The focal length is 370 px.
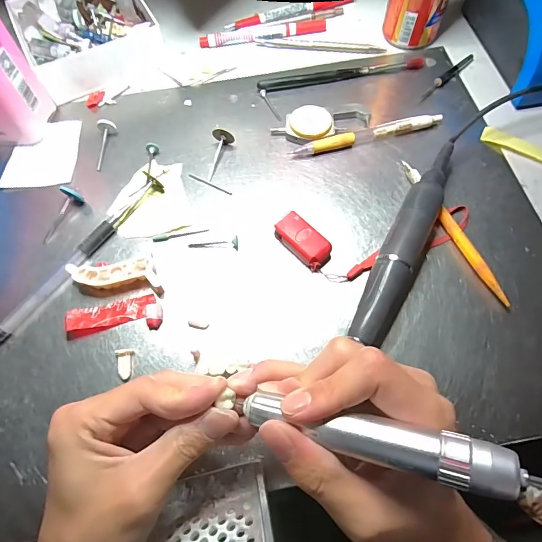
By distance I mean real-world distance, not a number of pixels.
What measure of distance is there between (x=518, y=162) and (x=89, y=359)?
38.5 centimetres

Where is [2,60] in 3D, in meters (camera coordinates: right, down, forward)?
(-0.215, -0.169, 0.294)

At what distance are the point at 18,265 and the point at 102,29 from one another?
27.5 centimetres

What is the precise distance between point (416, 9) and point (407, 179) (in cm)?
17.8

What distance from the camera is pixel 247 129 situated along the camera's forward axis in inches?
13.58

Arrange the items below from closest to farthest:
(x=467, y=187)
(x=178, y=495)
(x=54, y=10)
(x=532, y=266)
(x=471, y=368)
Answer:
(x=178, y=495) < (x=471, y=368) < (x=532, y=266) < (x=467, y=187) < (x=54, y=10)

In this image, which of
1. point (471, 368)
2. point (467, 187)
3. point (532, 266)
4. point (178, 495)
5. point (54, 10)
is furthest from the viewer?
point (54, 10)

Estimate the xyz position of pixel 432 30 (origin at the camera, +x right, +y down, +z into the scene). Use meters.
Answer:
(0.166, -0.247, 0.378)

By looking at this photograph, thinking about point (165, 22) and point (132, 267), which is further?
point (165, 22)

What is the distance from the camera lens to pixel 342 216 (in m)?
0.301

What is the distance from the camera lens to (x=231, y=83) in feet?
1.237

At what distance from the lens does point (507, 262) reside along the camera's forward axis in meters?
0.283

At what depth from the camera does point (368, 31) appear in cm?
39.9

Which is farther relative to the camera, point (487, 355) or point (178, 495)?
point (487, 355)

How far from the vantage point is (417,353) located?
254mm

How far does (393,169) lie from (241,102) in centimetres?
16.2

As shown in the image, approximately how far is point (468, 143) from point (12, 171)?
40.8 cm

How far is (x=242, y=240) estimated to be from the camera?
29.2 cm

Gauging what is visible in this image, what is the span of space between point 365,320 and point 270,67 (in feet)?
0.952

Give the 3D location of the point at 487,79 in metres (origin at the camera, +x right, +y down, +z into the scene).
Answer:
(0.219, -0.193, 0.372)

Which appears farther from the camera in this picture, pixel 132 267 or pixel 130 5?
pixel 130 5

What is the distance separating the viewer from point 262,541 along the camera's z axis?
18.8 centimetres

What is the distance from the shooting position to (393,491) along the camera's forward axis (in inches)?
6.33
